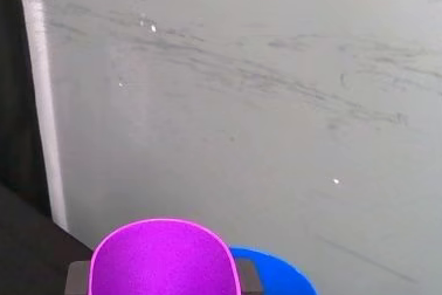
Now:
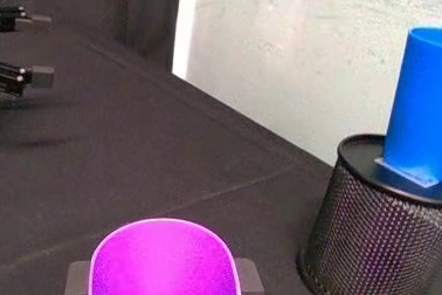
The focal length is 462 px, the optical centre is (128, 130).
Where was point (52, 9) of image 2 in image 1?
out of view
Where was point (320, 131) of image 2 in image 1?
[193, 207]
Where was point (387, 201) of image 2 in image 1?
out of view
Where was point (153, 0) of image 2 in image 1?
[3, 87]
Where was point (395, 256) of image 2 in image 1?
out of view
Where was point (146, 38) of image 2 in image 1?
[4, 126]
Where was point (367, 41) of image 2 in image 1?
[215, 119]
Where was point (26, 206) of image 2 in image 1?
out of view
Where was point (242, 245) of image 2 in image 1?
out of view
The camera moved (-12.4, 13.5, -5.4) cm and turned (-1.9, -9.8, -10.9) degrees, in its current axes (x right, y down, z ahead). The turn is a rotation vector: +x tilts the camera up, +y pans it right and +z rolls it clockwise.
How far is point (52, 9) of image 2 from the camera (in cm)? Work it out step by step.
Match in image 1: out of view, so can't triangulate
Estimated depth ≈ 90.0 cm
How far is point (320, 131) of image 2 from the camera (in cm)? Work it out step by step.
Match in image 1: (193, 207)
Lens distortion: small
Corrected for the turn = (193, 207) rotated by (1.9, 9.8, 10.9) degrees = (260, 213)
Parallax in y = 213 - 131 = 82 px
Pixels from centre = 213 - 130 = 83 px
Depth = (focal length * move down - pixels from centre * move ahead) / parallax = (462 * 13.5 - 83 * (-5.4)) / 82 = (6237 - (-448.2)) / 82 = 6685.2 / 82 = 81.5 cm
